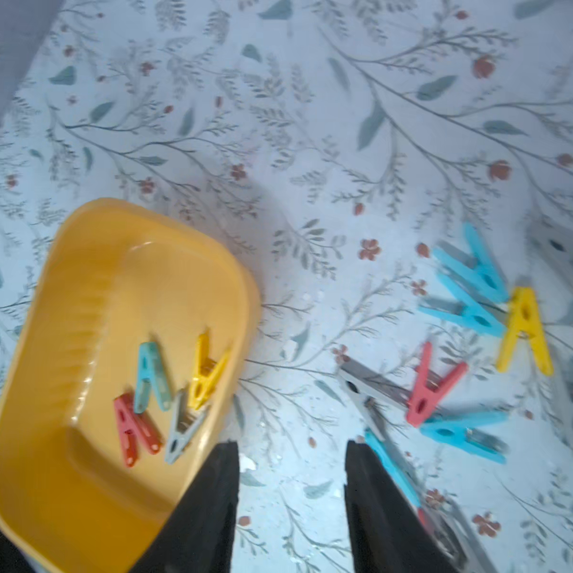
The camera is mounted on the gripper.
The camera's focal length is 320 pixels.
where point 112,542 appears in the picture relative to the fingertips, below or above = below
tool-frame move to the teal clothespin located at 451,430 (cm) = right 11.1 / down 9.8 / forward 9.4
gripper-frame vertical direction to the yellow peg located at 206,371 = down
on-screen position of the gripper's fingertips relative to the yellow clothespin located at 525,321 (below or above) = below
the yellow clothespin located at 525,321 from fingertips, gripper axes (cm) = right 15.7 / down 3.1 / forward 12.1
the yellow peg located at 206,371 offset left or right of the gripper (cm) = left 7.1
